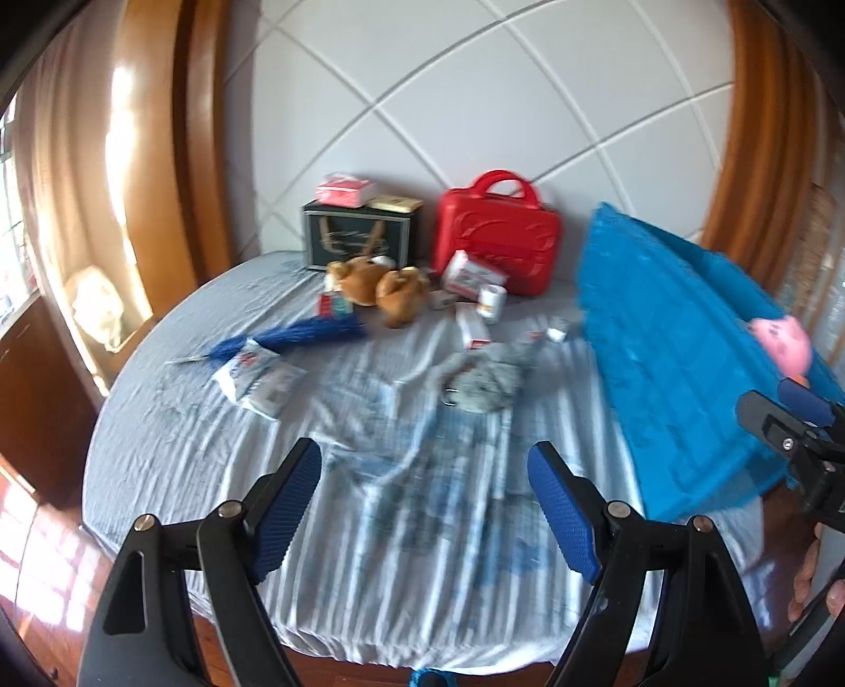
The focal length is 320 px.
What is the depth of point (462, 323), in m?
0.636
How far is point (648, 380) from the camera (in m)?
0.356
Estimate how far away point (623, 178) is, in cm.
66.9
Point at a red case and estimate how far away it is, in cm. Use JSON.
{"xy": [508, 232], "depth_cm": 66.2}
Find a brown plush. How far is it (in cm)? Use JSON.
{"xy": [400, 291], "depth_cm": 59.4}
